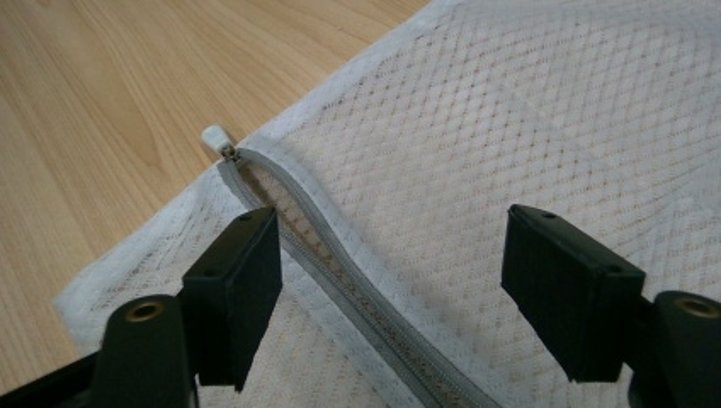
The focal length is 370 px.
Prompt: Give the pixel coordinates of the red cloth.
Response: Not in the image.

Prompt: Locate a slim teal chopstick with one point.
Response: Not in view.

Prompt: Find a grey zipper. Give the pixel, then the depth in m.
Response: 340,281, 0.133 m

